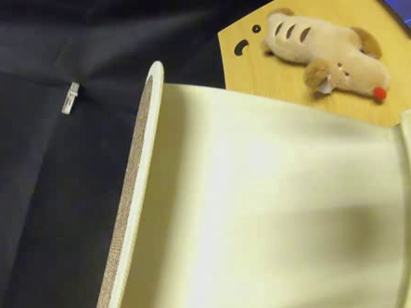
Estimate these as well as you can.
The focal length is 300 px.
[request] What distance separates the spot at pixel [44, 61] from the camera?
[reply] About 28.6 inches.
[request] Need depth of the spot at pixel [3, 203] from the camera.
[reply] I'd estimate 22.7 inches.
[request] Length of the straight line joining the spot at pixel [241, 42] and the spot at pixel [44, 61]?
[reply] Close to 20.4 inches.
[request] What's the distance from my viewpoint to the spot at pixel [25, 203]?
[reply] Its depth is about 24.0 inches.
